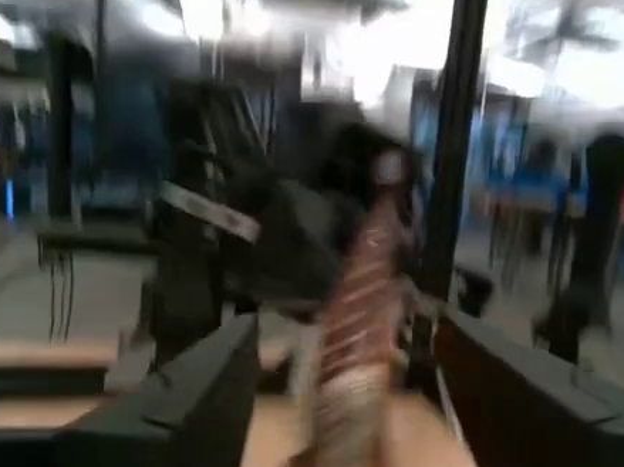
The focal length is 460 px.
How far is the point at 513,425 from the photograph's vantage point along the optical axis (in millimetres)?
75

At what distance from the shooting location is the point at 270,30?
4.26 m

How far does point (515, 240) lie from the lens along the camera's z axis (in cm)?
447.0

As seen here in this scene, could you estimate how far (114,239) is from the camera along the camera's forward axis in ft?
3.06

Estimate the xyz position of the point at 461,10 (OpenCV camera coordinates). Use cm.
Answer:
(18.9, -28.3, 59.3)

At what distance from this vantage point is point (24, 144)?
4730 mm

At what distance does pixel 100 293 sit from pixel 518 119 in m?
4.10

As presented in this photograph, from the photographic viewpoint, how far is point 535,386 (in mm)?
69

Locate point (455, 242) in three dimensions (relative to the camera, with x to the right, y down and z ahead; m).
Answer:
(0.196, 0.012, 0.632)

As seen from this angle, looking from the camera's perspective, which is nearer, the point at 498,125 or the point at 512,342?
the point at 512,342

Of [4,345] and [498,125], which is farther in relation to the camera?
[498,125]

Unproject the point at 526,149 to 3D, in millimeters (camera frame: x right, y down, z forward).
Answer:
(2123, -828, 4604)

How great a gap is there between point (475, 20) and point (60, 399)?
2.324 feet

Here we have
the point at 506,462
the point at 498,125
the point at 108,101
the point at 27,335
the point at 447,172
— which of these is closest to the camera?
the point at 506,462

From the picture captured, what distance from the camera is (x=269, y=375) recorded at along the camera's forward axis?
2.066 feet

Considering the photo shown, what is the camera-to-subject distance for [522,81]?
448.8 centimetres

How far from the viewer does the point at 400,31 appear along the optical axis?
4.19m

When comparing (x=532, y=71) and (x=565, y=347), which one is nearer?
(x=565, y=347)

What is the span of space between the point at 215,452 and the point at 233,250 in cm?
17.3

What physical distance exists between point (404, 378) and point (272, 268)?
51.7 cm

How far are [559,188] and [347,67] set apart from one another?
2.35 meters

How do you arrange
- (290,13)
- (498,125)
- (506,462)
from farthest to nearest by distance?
1. (498,125)
2. (290,13)
3. (506,462)

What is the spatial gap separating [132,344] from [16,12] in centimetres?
503.9
